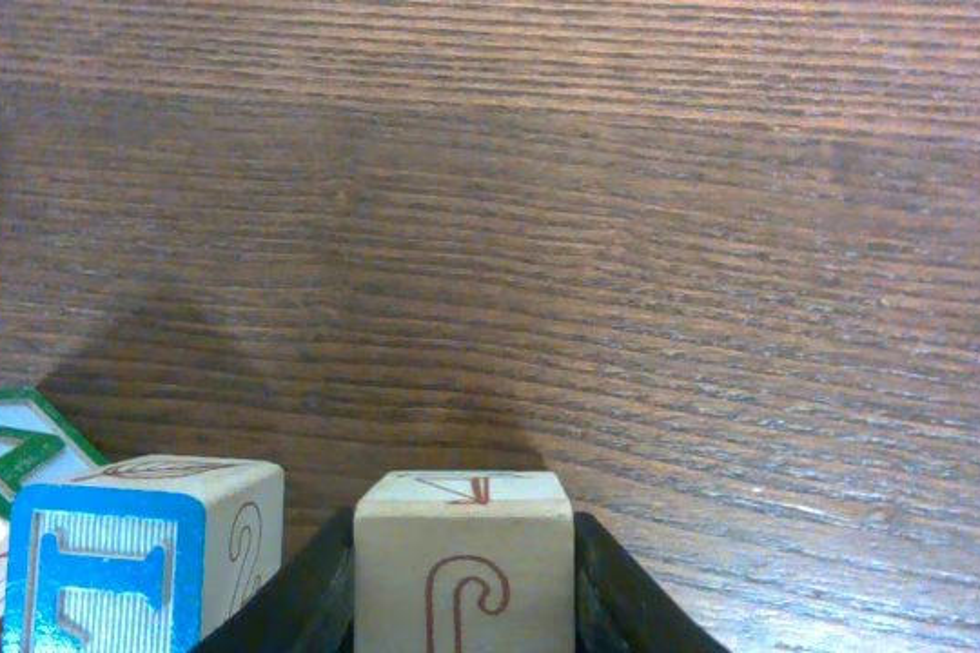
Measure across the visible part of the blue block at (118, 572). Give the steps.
Actual size: about 2.9 cm
Edge pixels: (9, 567), (201, 576)
Apparent size = sqrt((201 - 9)^2 + (576 - 567)^2) = 192 px
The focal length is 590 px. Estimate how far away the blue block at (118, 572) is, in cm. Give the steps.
Distance = focal length * actual size / apparent size = 590 * 2.9 / 192 = 8.9 cm
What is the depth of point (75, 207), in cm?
12.3
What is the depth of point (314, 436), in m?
0.115
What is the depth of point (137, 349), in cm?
11.9
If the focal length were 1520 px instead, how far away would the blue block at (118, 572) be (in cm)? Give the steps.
Distance = focal length * actual size / apparent size = 1520 * 2.9 / 192 = 23.0 cm
